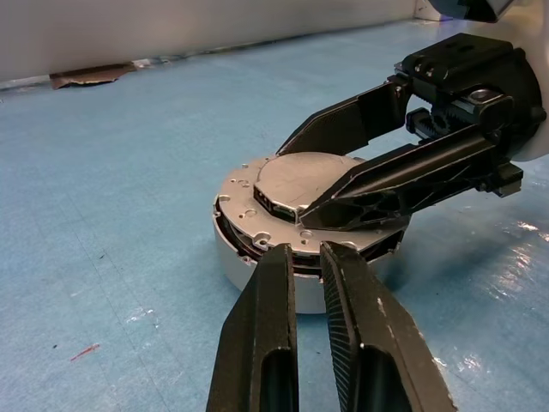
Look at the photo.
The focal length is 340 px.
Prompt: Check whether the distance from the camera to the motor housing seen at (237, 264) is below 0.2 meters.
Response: Yes

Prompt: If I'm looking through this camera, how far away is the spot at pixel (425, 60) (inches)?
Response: The spot at pixel (425, 60) sits about 5.9 inches away.

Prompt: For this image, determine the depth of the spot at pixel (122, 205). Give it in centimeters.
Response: Looks like 22.6 centimeters.

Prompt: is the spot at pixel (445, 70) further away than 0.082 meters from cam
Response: Yes

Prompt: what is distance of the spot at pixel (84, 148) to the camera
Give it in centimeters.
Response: It's about 28.3 centimeters away.

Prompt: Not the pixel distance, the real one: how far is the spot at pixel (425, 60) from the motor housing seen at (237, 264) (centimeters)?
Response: Roughly 12.4 centimeters in a straight line.

